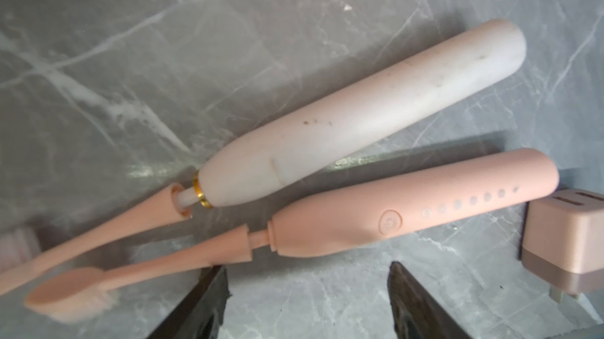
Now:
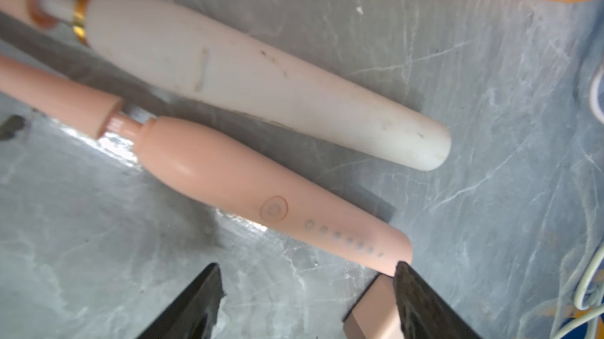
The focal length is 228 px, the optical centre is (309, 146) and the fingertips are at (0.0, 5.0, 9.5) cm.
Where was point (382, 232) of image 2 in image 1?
[504, 167]
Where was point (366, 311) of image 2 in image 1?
[538, 239]
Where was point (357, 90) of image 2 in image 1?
[392, 76]
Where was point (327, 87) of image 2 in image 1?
[367, 99]
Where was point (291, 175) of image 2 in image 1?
[382, 185]
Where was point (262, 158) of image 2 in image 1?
[352, 189]
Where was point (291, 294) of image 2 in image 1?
[449, 265]
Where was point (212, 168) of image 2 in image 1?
[326, 224]
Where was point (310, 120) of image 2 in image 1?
[370, 135]
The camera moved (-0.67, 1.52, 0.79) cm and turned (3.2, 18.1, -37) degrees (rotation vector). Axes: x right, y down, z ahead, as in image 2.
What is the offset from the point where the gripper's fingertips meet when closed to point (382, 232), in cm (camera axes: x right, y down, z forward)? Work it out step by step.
In image 1: (504, 167)
Lens distortion: small, but non-square pixels can throw off triangulation
Depth ≈ 11.2 cm
Right of the camera ≈ 3.6 cm
Down from the camera ≈ 4.0 cm
From the fingertips = (right, down, depth) - fingertips = (3.6, 4.0, 11.2) - (0.0, 5.0, 9.5) = (3.6, -1.0, 1.7) cm
Between the fingers? no
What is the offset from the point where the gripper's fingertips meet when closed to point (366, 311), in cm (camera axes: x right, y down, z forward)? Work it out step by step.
In image 1: (538, 239)
Lens distortion: small, but non-square pixels can throw off triangulation
Depth ≈ 14.5 cm
Right of the camera ≈ 3.6 cm
Down from the camera ≈ 9.9 cm
From the fingertips = (right, down, depth) - fingertips = (3.6, 9.9, 14.5) - (0.0, 5.0, 9.5) = (3.6, 4.9, 5.0) cm
Between the fingers? no
